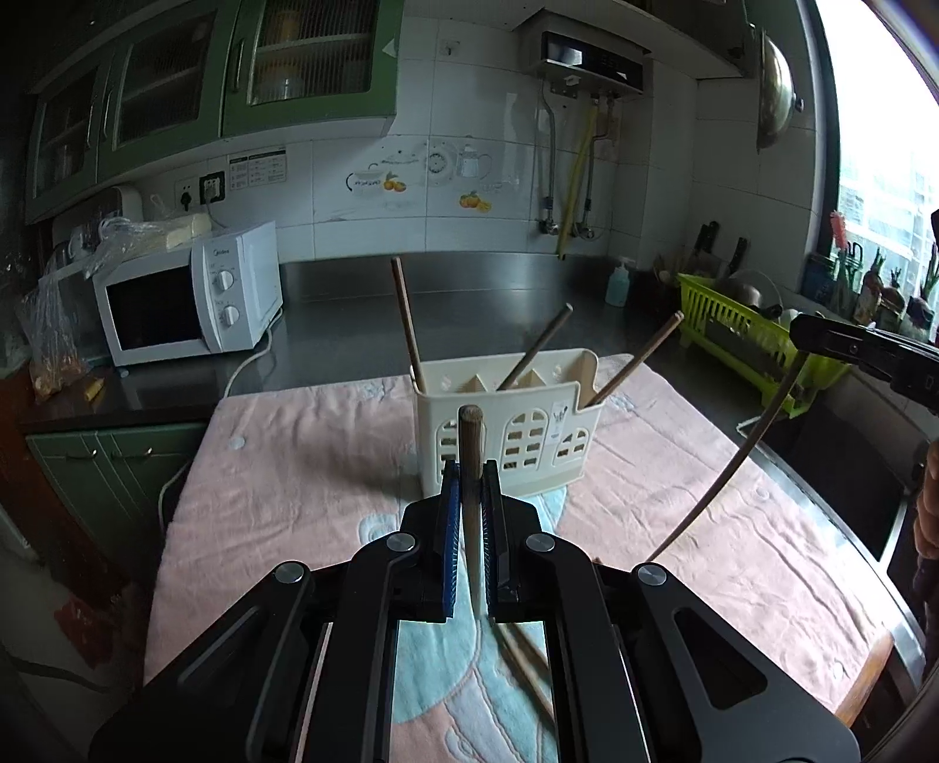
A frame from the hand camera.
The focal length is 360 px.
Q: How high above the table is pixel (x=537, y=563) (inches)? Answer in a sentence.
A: It's 8.8 inches up.
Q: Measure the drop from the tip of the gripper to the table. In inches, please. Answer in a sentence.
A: The tips are 7.9 inches up.
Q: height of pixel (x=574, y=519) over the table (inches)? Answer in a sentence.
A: Its height is 0.0 inches.
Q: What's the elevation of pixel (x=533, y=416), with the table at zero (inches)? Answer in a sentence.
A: Its height is 4.3 inches.
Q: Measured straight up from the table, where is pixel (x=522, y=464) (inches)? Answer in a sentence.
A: It's 2.0 inches up.
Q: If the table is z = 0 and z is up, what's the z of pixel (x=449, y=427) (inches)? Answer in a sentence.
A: Its height is 4.2 inches.
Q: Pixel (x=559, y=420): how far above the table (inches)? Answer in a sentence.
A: Its height is 3.9 inches.
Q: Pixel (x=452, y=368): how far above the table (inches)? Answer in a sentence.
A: Its height is 5.3 inches.
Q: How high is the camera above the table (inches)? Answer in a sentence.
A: It's 11.6 inches up.
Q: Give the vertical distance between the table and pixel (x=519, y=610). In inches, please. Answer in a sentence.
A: It's 8.7 inches up.
